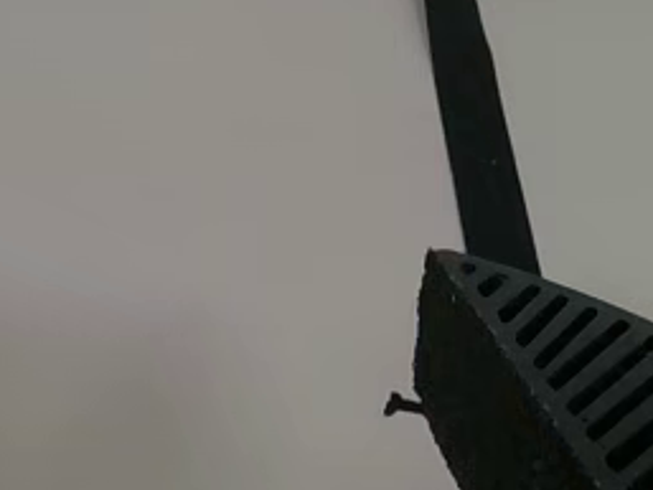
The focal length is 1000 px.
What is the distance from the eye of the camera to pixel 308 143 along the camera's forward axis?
0.38 meters

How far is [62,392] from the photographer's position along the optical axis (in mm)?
298

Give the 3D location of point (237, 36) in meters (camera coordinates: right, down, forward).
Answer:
(-0.037, -0.086, 0.416)

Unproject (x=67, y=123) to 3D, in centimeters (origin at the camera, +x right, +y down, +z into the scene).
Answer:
(-9.8, -4.6, 37.1)

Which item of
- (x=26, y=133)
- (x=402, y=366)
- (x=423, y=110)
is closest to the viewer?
(x=402, y=366)

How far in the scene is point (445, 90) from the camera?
16.18 inches

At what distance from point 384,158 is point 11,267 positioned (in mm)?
144

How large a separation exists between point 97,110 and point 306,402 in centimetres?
14.6

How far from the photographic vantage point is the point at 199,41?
0.41 metres

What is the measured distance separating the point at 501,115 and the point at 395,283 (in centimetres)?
9.7

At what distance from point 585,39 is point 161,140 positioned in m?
0.19

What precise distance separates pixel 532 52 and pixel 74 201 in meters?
0.20

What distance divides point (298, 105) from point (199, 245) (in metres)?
0.08

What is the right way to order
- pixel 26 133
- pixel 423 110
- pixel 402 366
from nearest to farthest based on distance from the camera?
pixel 402 366
pixel 26 133
pixel 423 110

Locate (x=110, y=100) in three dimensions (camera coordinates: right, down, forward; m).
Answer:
(-0.084, -0.056, 0.382)

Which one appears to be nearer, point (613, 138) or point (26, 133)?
point (26, 133)

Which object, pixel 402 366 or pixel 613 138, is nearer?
pixel 402 366

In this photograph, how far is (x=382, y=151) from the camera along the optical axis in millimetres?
385

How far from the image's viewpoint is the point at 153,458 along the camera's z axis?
0.29 metres

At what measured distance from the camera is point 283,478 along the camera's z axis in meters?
0.29

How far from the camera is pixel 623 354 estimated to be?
0.10 m

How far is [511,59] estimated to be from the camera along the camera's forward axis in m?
0.43
